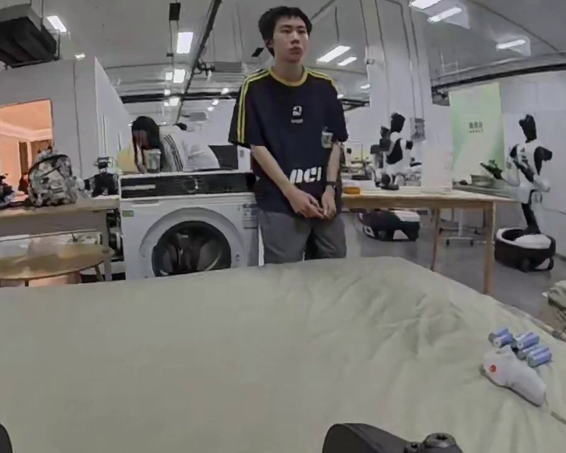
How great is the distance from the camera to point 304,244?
4.650ft

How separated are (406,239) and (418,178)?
0.764m

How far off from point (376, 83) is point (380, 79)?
0.138 m

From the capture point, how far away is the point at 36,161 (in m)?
1.386

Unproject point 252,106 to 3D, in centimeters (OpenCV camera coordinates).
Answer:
(-10.3, -47.7, 137.6)

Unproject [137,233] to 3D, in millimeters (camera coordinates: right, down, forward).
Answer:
(-592, 25, 1358)

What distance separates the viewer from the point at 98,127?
5.560 metres

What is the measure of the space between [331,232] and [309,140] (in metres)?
0.369

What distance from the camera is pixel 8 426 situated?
11.24 inches

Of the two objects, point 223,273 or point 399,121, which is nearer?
point 223,273

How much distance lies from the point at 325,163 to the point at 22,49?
18.300 ft

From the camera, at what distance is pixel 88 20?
646.1cm

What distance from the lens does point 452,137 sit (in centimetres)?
517.7

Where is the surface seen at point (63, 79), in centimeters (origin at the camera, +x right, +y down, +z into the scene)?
(-366.1, -278.0, 509.9)

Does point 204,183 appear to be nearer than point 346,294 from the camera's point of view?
No

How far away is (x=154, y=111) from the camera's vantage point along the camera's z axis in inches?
302.00

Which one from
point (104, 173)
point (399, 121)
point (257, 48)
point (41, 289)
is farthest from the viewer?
point (257, 48)

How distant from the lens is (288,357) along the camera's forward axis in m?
0.542

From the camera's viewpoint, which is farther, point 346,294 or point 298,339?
point 346,294

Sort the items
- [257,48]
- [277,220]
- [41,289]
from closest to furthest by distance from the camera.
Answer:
[41,289] < [277,220] < [257,48]

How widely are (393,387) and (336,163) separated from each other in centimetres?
112.0

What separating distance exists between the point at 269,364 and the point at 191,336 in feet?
0.523

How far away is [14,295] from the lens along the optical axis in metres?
0.701
